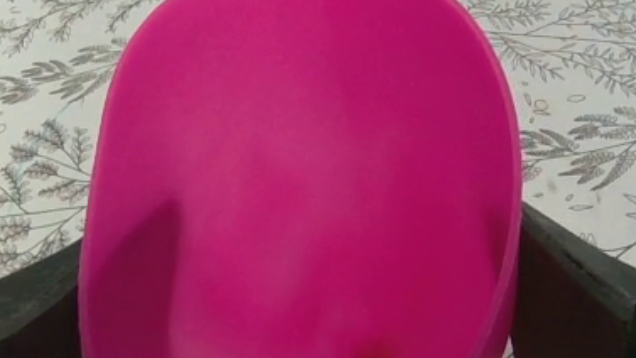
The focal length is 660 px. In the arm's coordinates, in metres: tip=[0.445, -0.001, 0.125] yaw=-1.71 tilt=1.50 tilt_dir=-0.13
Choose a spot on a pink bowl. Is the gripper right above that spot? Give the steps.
Pink bowl: pixel (299, 267)
Going straight down, the gripper lands at: (337, 233)
Gap right in the image ≈ -0.009 m
Gap up in the image ≈ -0.006 m
Image right, in the arm's axes = (cos(yaw), sin(yaw)) = (cos(-1.71), sin(-1.71)) = (-0.139, -0.990)
Image up, in the arm's axes = (-sin(yaw), cos(yaw)) = (0.990, -0.139)
Move = gap right * image right + gap up * image up = -0.009 * (-0.139, -0.990) + (-0.006) * (0.990, -0.139) = (-0.005, 0.010) m
Goal = tip + move = (0.445, -0.001) + (-0.005, 0.010) = (0.440, 0.009) m
Length of the move = sqrt((-0.005)^2 + 0.010^2) = 0.011 m
Lined up (within 0.02 m)? 0.011 < 0.02, so yes
